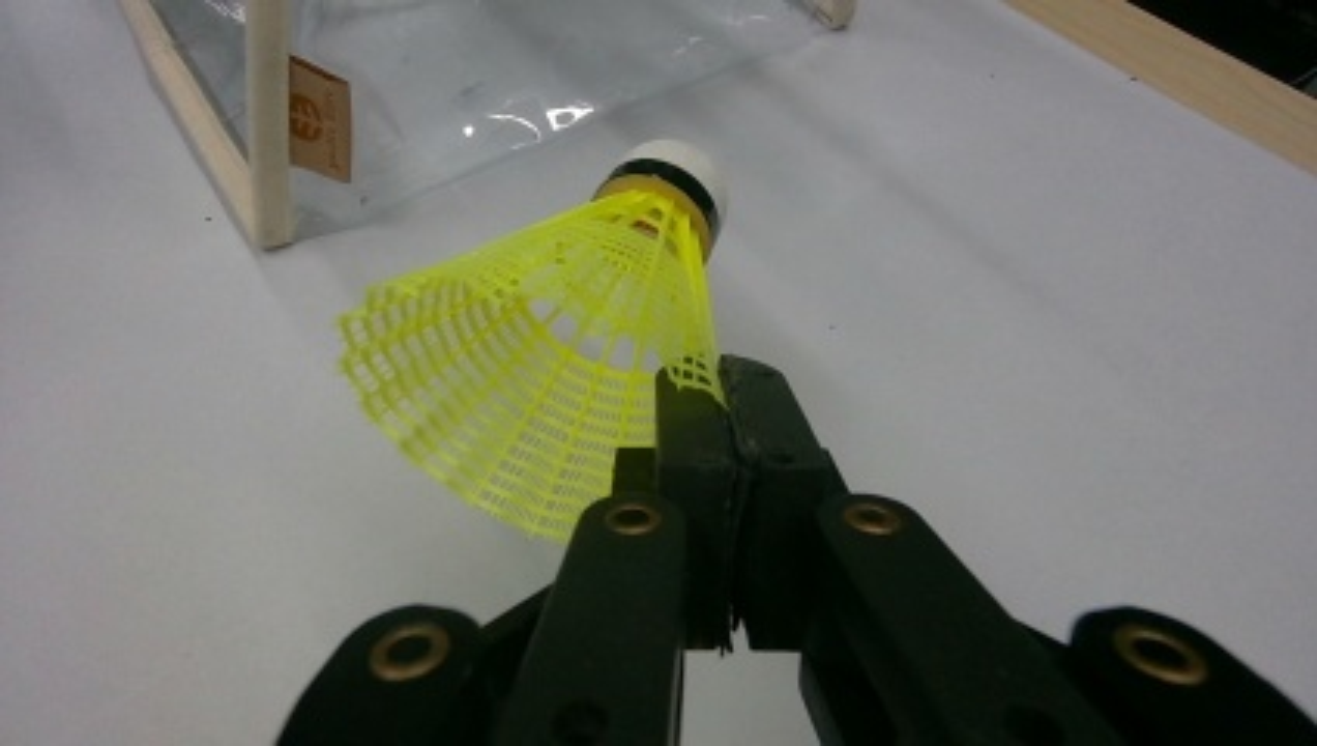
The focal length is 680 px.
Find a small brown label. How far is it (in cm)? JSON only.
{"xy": [318, 119], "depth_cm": 18.7}
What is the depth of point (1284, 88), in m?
0.310
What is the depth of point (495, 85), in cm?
25.8
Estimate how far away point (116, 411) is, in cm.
17.8
